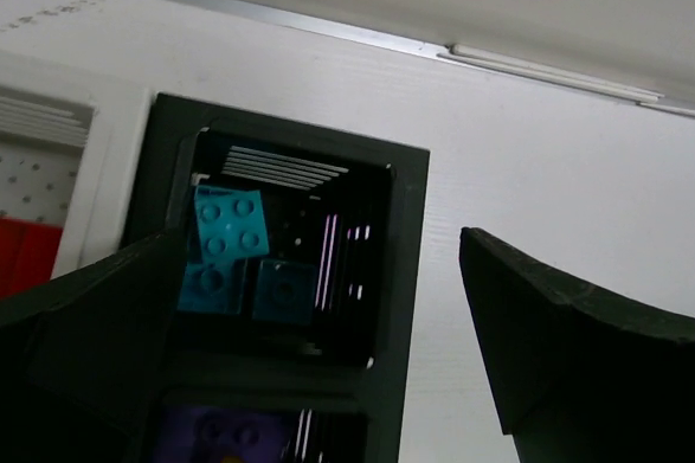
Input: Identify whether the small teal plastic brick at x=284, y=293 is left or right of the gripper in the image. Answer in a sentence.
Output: The answer is left.
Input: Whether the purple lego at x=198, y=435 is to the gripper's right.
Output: No
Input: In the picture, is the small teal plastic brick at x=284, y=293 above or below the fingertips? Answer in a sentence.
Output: In the picture, the small teal plastic brick at x=284, y=293 is below the fingertips.
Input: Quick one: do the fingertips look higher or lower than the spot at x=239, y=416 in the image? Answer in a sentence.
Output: The fingertips are higher in the image.
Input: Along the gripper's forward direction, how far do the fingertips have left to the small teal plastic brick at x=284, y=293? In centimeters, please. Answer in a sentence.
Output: That'd be 2.7cm.
